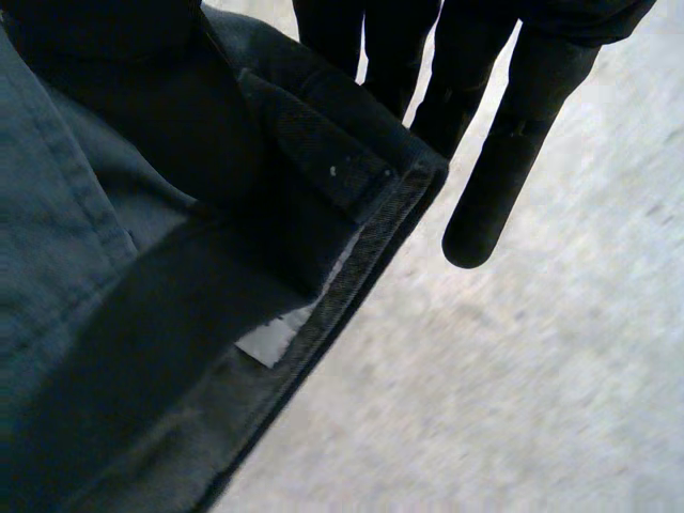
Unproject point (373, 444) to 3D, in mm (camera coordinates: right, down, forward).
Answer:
(56, 301, 660)

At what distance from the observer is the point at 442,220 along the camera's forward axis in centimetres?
67.0

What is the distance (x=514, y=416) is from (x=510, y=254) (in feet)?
0.783

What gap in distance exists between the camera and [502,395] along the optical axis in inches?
24.49

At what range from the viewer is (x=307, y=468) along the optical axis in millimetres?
680

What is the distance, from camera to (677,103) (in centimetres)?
59.3

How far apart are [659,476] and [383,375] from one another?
38.9 centimetres

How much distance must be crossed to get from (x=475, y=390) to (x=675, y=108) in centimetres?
49.8

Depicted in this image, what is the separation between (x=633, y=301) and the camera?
591 mm

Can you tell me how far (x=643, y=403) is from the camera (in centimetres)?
57.5

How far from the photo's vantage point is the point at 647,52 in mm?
606

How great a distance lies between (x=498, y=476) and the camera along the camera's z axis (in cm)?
60.7

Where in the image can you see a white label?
(268, 340)

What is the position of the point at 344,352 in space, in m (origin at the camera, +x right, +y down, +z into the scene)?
(0.010, 0.160, 0.682)

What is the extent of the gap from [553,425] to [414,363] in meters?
0.212
